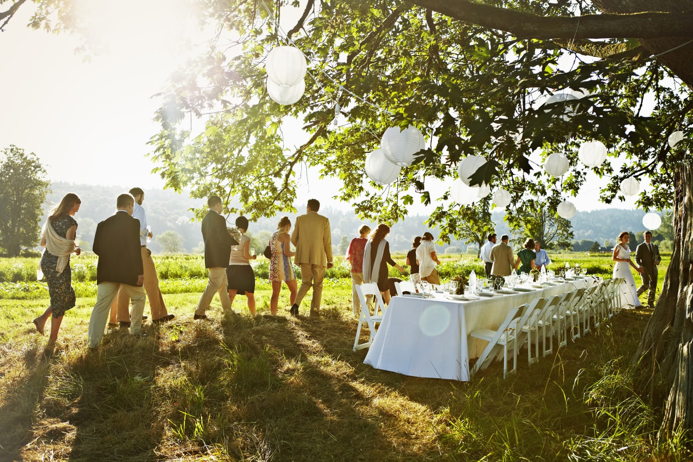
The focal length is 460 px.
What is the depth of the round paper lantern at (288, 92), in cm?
453.9
